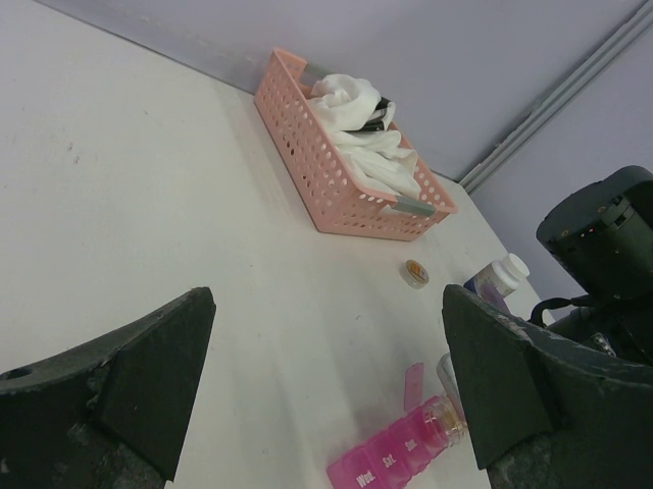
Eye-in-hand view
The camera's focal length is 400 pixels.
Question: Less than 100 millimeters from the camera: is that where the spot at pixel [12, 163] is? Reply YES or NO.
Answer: NO

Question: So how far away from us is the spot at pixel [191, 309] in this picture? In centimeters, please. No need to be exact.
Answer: around 12 centimeters

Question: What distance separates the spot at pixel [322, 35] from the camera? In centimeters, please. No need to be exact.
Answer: around 61 centimeters

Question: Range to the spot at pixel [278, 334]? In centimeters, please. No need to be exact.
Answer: around 34 centimeters

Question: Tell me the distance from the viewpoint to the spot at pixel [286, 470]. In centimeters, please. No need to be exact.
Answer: around 27 centimeters

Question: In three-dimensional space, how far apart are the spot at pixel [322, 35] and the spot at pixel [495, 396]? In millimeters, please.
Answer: around 622 millimeters

